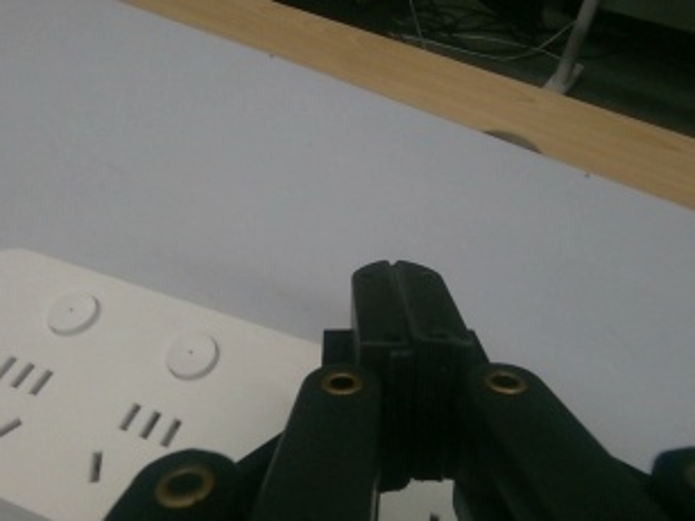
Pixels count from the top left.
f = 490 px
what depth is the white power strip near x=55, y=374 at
I'd say 138 mm.

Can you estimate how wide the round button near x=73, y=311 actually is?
Probably around 15 mm.

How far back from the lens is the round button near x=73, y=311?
Its depth is about 150 mm.

